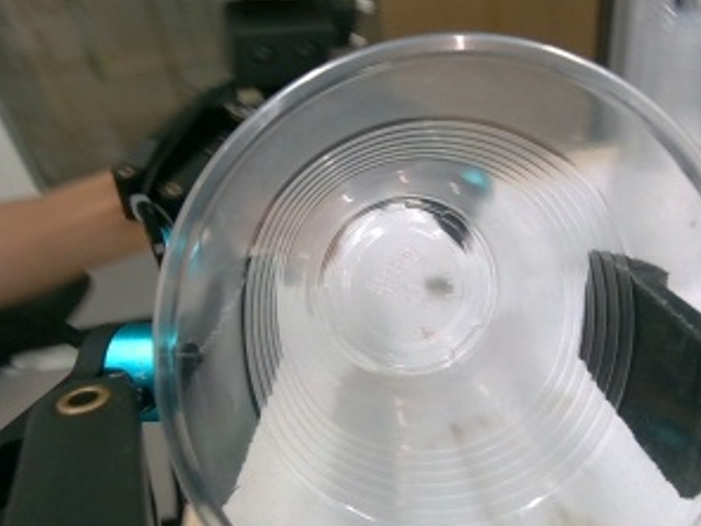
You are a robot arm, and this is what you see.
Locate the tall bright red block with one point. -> not in frame
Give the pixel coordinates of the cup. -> column 444, row 276
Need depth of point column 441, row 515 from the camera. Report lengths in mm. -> about 111 mm
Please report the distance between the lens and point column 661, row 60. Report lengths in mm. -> about 298 mm
